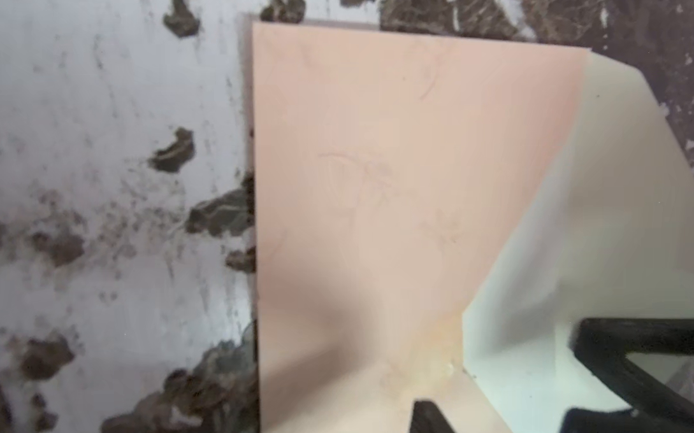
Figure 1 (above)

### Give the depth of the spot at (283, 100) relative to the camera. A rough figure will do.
Roughly 4 inches

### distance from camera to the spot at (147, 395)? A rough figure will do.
Roughly 4 inches

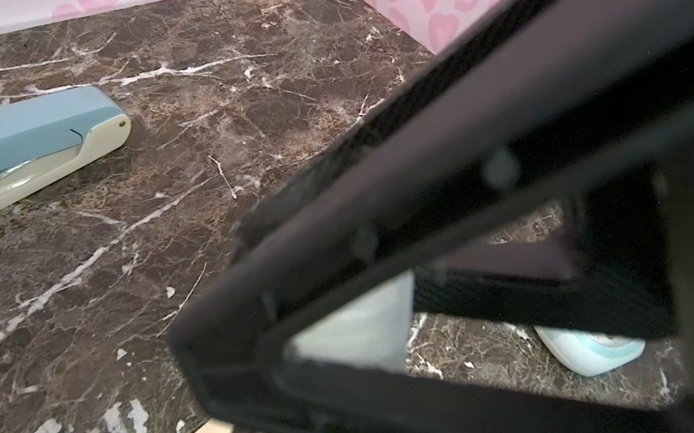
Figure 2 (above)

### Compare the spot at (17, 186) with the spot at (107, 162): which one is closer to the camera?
The spot at (17, 186)

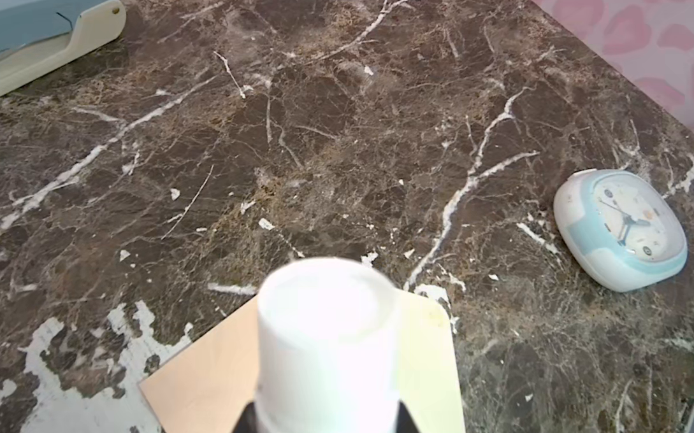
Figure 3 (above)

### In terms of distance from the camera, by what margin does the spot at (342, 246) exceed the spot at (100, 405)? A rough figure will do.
Roughly 3 inches

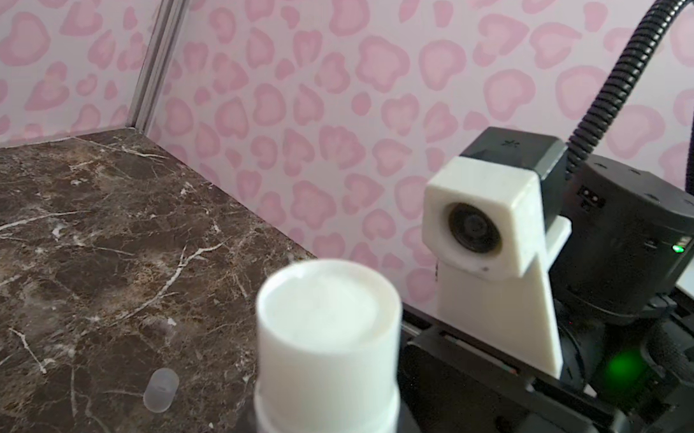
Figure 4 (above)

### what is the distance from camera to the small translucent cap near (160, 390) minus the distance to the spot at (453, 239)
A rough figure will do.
Roughly 9 inches

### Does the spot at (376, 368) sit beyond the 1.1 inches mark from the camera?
Yep

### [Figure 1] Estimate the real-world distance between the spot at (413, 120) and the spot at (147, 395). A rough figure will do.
Roughly 3 inches

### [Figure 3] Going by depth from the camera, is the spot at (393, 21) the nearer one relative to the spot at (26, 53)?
Nope

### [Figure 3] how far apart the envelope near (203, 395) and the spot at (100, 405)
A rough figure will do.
Roughly 2 inches

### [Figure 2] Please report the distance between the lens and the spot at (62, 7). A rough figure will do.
Roughly 19 inches

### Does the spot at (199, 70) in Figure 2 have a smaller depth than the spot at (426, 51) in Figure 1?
Nope

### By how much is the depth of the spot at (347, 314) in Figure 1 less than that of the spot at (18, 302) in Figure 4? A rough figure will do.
11 inches

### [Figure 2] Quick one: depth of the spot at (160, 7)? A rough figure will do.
Roughly 21 inches

